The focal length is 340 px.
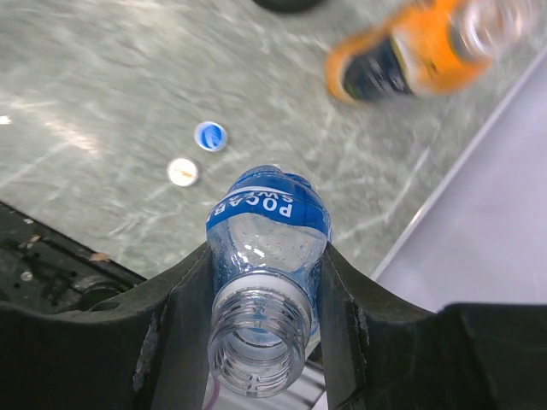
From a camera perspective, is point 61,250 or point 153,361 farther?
point 61,250

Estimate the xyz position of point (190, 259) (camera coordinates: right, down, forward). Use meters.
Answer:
(-0.031, 0.019, 0.115)

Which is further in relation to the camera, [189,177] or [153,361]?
[189,177]

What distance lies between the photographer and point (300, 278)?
126mm

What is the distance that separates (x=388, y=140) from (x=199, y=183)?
218 millimetres

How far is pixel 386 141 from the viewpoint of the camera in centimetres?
38.5

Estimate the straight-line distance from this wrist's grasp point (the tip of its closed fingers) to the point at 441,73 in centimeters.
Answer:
14.3

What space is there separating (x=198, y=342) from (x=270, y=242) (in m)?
0.043

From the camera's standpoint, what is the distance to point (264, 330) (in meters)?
0.119

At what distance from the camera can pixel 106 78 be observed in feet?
1.069

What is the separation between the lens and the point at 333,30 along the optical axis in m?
0.348

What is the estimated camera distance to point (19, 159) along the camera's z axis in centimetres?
33.0

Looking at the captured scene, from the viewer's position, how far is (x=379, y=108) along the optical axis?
37.5 centimetres

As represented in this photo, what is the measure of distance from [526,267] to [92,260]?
1.418 feet

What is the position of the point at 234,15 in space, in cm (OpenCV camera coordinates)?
(-4.5, -18.6, 33.0)

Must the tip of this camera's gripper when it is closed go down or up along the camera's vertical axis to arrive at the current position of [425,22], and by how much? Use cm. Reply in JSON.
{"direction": "up", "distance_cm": 12.0}

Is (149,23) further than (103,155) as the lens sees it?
No

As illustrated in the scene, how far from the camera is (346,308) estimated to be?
0.244 ft

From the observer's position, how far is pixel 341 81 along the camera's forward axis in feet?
1.013

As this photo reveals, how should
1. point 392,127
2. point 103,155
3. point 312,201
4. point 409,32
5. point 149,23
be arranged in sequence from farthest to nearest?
point 392,127
point 103,155
point 149,23
point 409,32
point 312,201

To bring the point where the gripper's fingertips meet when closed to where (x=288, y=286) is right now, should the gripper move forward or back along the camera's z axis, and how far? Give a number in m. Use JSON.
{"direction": "back", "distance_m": 0.029}

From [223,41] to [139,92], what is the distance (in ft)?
0.322

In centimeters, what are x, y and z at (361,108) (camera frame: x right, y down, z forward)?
(9.0, -10.5, 37.2)

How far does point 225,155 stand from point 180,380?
290 mm

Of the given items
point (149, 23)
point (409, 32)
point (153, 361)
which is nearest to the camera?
point (153, 361)

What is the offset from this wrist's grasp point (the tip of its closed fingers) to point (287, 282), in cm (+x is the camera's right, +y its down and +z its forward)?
(0.8, 1.0, -2.9)

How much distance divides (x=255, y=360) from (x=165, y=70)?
11.89 inches
